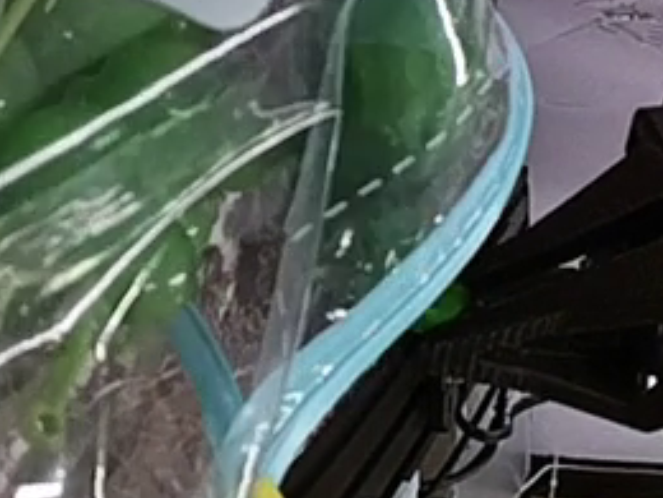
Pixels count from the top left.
The distance between the lens and point (620, 67) is six hundred eighty-seven millimetres.
From the viewpoint, point (618, 149) is farther than point (636, 399) by approximately four hundred seventy-nine millimetres.
Point (564, 269) lies at a distance from point (595, 215) of about seventeen millimetres.
